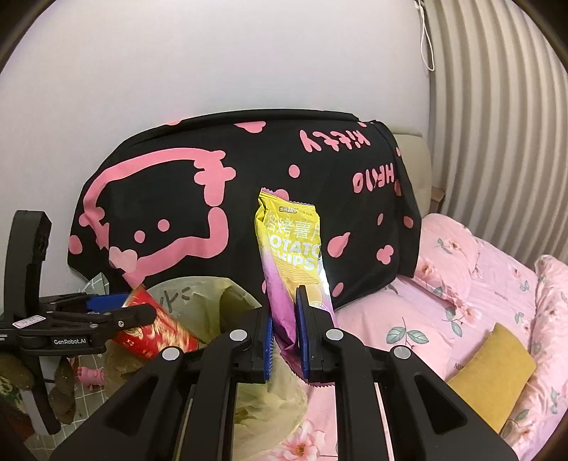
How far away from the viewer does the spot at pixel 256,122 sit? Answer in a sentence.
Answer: From the lens, the spot at pixel 256,122 is about 0.429 metres away.
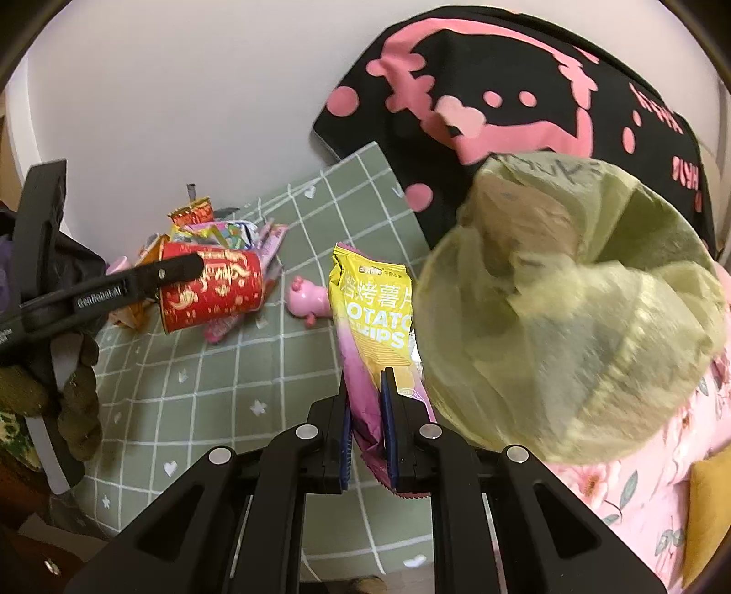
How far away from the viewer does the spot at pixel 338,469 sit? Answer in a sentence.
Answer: From the lens, the spot at pixel 338,469 is about 0.067 metres away.
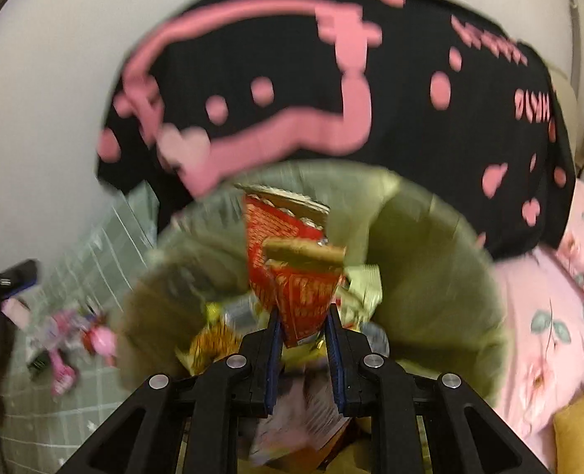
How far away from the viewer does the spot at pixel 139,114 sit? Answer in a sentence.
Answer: From the lens, the spot at pixel 139,114 is about 0.241 metres away.
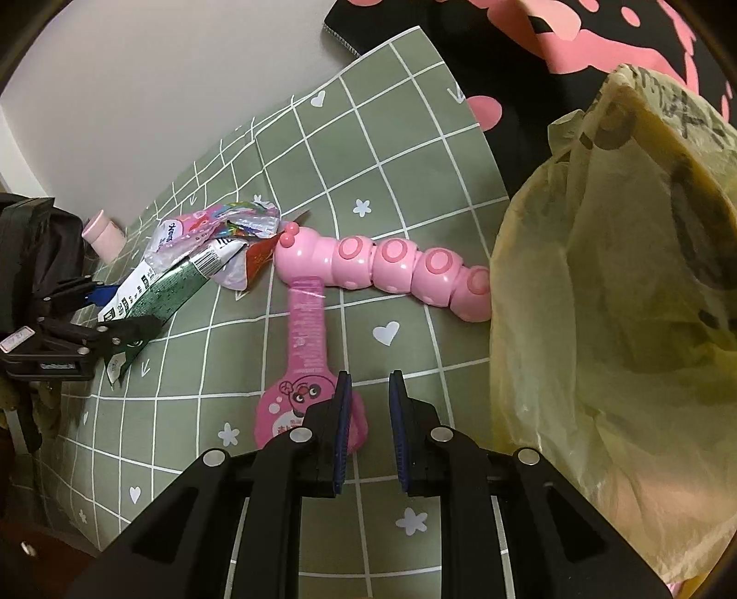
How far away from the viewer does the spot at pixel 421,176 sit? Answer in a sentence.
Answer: From the lens, the spot at pixel 421,176 is about 0.172 metres away.
